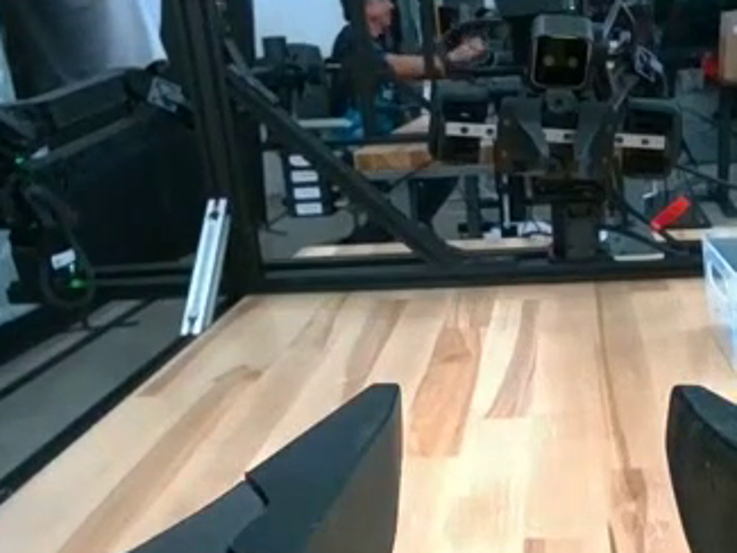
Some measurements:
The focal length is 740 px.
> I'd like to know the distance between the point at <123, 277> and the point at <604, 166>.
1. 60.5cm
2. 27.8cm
1.
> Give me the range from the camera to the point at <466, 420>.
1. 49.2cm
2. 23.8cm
1.
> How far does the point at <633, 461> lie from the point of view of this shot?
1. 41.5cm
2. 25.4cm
1.
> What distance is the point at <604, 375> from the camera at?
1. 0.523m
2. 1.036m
1.
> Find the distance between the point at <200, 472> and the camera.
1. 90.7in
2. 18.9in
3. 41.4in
2.
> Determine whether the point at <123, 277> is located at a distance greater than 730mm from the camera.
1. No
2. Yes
2.
